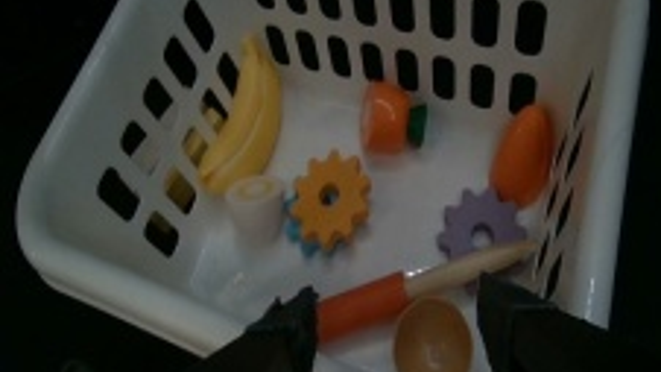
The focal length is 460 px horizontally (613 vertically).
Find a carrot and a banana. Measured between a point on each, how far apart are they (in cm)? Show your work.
Carrot: at (384, 121), depth ≈ 29.5 cm
Banana: at (244, 118), depth ≈ 31.3 cm
Difference across the image ≈ 9.5 cm
Depth difference = 31.3 - 29.5 = 1.8 cm
Total distance = √(difference across the image² + depth difference²) = √(9.5² + 1.8²) = 9.7 cm
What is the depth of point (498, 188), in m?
0.29
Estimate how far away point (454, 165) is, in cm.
31.0
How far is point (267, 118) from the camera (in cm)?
32.1
